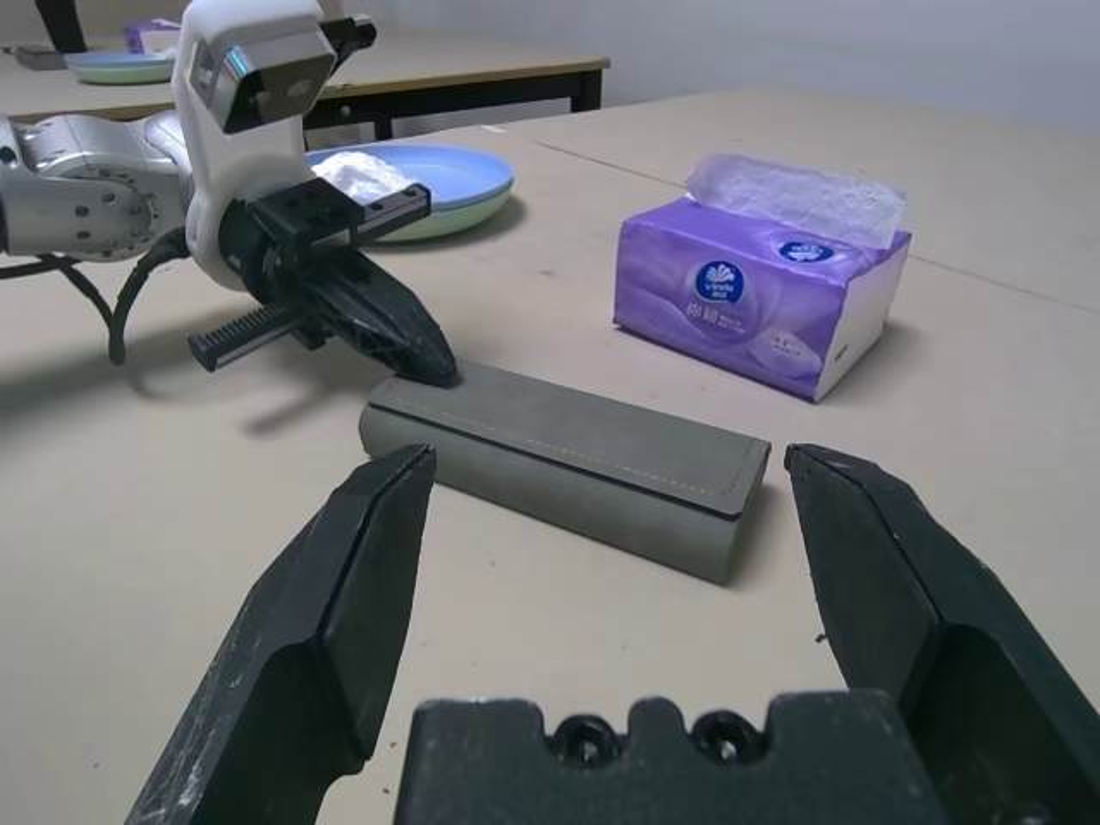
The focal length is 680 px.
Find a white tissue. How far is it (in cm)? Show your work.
Location: (853, 210)
Edges: (694, 171), (899, 222)
Apparent size = √((899 − 694)² + (222 − 171)²) = 211 px
True size ≈ 10.6 cm
Distance = focal length × true size ÷ apparent size = 680 × 10.6 ÷ 211 = 34.2 cm
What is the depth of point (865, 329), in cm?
34.2
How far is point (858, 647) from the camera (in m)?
0.095
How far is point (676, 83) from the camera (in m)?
1.481
